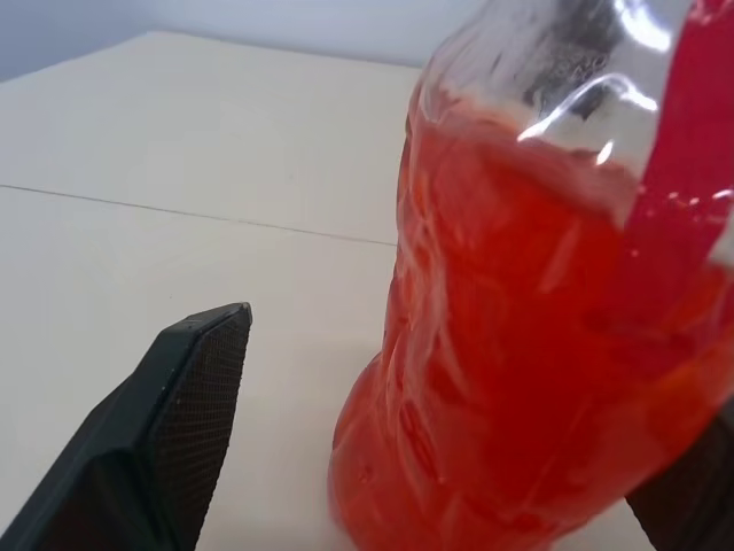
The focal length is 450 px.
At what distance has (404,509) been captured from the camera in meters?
0.084

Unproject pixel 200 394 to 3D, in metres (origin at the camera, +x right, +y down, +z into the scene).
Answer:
(-0.026, 0.018, 0.071)

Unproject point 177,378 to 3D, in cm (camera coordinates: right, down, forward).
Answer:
(-2.8, 1.5, 6.6)

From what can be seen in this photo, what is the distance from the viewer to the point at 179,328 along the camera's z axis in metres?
0.078

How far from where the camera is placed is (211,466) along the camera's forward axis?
0.076 meters

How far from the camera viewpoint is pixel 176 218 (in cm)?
26.2

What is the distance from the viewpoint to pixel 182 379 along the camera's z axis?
0.066 m

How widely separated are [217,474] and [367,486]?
0.031 m

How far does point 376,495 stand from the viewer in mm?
90

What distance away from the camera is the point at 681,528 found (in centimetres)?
6.4

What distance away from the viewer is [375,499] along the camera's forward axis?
0.296 ft

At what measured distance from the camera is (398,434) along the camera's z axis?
84 mm

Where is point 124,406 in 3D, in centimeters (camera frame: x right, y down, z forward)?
(-3.4, 1.8, 6.2)

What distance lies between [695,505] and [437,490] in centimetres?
3.8

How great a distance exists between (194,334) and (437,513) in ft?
0.172
